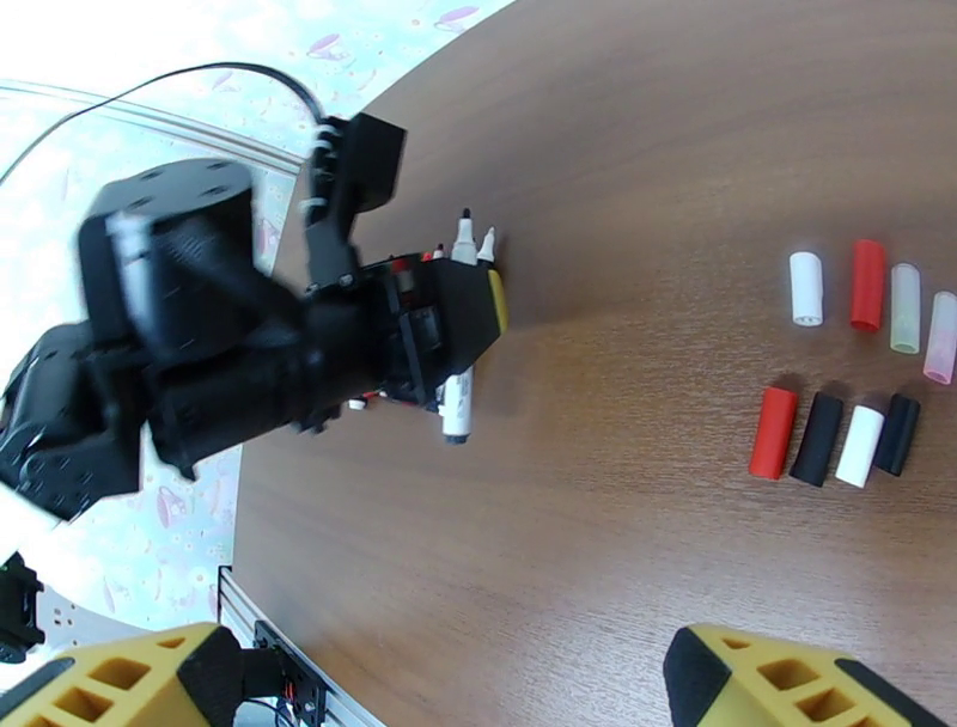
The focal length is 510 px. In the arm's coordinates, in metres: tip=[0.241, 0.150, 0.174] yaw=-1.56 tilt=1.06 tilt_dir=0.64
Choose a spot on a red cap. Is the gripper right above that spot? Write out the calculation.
Red cap: pixel (869, 254)
Where the gripper would land: (731, 578)
Gap right in the image ≈ 0.097 m
Gap up in the image ≈ 0.124 m
Image right, in the arm's axes = (cos(yaw), sin(yaw)) = (cos(-1.56), sin(-1.56)) = (0.011, -1.000)
Image up, in the arm's axes = (-sin(yaw), cos(yaw)) = (1.000, 0.011)
Move = gap right × image right + gap up × image up = 0.097 × (0.011, -1.000) + 0.124 × (1.000, 0.011) = (0.125, -0.096) m
Goal = tip + move = (0.241, 0.150) + (0.125, -0.096) = (0.366, 0.054) m
Distance to move = √(0.125² + (-0.096)²) = 0.158 m
Lined up (within 0.02 m)? 0.158 ≥ 0.02, so no
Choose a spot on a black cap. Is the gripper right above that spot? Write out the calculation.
Black cap: pixel (809, 468)
Where the gripper would land: (731, 578)
Gap right in the image ≈ 0.044 m
Gap up in the image ≈ 0.043 m
Image right, in the arm's axes = (cos(yaw), sin(yaw)) = (cos(-1.56), sin(-1.56)) = (0.011, -1.000)
Image up, in the arm's axes = (-sin(yaw), cos(yaw)) = (1.000, 0.011)
Move = gap right × image right + gap up × image up = 0.044 × (0.011, -1.000) + 0.043 × (1.000, 0.011) = (0.043, -0.044) m
Goal = tip + move = (0.241, 0.150) + (0.043, -0.044) = (0.284, 0.106) m
Distance to move = √(0.043² + (-0.044)²) = 0.062 m
Lined up (within 0.02 m)? 0.062 ≥ 0.02, so no
